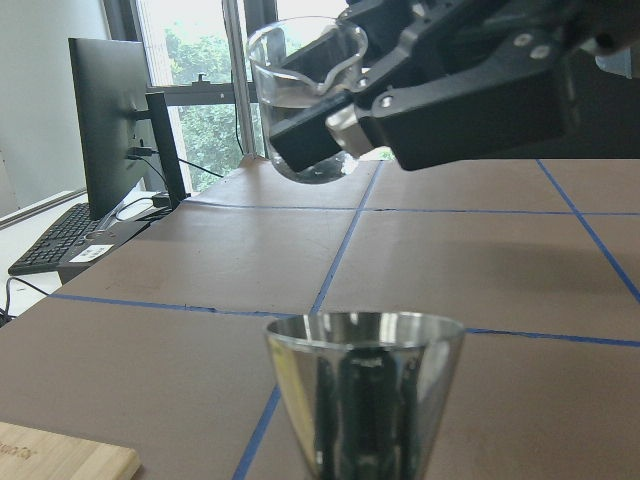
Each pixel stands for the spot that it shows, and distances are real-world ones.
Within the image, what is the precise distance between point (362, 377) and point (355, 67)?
119 millimetres

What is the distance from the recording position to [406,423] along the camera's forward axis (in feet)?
0.609

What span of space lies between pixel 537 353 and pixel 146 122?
1.026 meters

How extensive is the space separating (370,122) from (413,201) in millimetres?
821

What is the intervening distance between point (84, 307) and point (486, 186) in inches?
32.37

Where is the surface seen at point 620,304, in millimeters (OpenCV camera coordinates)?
(369, 76, 570)

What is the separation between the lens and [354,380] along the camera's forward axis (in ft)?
0.576

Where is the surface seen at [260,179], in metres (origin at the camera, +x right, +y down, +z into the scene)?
(-0.154, -0.162, 1.194)

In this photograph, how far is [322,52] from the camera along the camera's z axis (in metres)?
0.186

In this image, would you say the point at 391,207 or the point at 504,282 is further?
the point at 391,207

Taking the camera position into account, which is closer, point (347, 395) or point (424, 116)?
point (424, 116)

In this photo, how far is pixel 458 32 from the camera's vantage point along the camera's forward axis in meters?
0.155

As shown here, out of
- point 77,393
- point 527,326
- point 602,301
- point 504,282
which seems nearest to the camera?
point 77,393

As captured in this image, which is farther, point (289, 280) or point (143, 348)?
point (289, 280)

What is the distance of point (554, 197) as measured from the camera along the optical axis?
36.74 inches

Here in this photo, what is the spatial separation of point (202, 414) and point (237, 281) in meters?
0.269

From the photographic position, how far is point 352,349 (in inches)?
6.90

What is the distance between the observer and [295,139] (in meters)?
0.191

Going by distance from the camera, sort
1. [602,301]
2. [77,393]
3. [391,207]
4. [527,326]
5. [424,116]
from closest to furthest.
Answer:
[424,116]
[77,393]
[527,326]
[602,301]
[391,207]

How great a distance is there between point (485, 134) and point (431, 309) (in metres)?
0.468

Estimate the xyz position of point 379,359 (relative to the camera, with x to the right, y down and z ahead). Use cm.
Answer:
(2.2, 4.4, 17.5)

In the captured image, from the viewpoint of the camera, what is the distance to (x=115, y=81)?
0.946 m

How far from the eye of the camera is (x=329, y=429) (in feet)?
0.599
